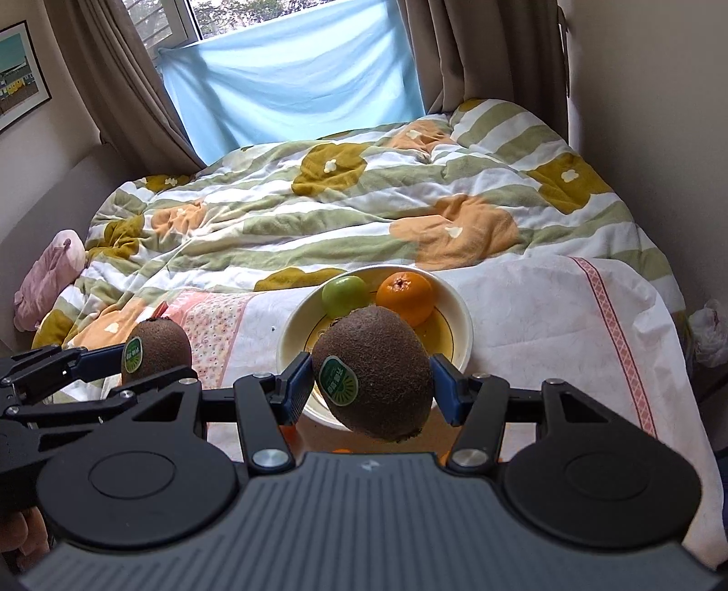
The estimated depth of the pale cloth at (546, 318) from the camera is 33.6 centimeters.
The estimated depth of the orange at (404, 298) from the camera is 34.0 centimeters.
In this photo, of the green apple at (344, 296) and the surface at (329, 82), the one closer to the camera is the green apple at (344, 296).
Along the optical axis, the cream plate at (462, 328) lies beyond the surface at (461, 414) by 23.1 centimeters.
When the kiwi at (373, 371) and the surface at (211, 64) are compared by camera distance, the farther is the surface at (211, 64).
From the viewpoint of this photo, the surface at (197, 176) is 142.5 centimeters away.
